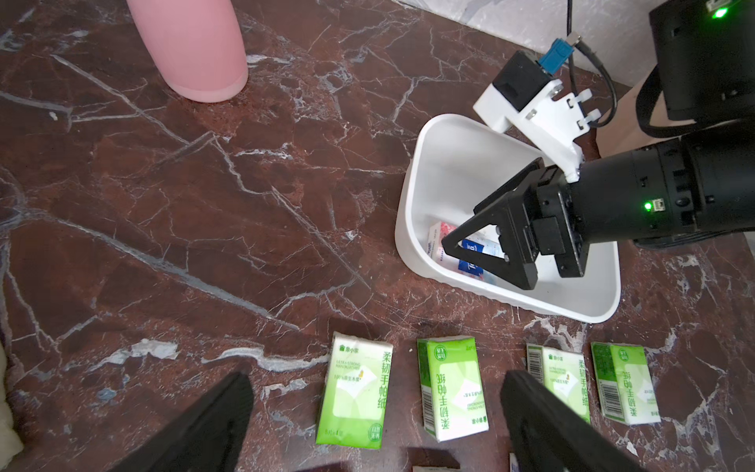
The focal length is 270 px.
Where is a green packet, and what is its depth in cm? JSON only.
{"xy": [352, 413], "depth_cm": 20.6}
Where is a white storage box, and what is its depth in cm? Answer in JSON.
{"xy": [468, 158], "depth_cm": 30.7}
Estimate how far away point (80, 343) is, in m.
0.196
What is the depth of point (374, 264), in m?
0.276
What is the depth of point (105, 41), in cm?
26.4
